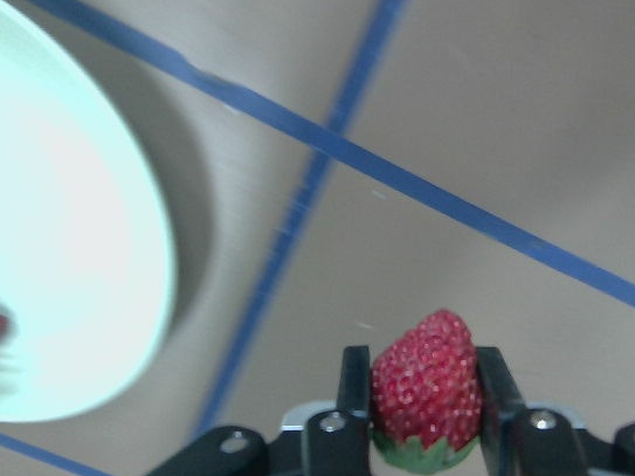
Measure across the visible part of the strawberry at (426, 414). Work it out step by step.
Real span ~ 3.7 cm
Endpoints: (422, 320), (430, 472)
Apparent span = sqrt((430 - 422)**2 + (472 - 320)**2) = 152 px
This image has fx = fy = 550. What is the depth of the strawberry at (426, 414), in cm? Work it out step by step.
Depth = focal length * real span / apparent span = 550 * 3.7 / 152 = 13.4 cm
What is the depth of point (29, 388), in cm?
26.5
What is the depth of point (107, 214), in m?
0.236
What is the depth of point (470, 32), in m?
0.209
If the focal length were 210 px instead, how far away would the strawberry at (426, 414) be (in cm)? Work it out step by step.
Depth = focal length * real span / apparent span = 210 * 3.7 / 152 = 5.1 cm
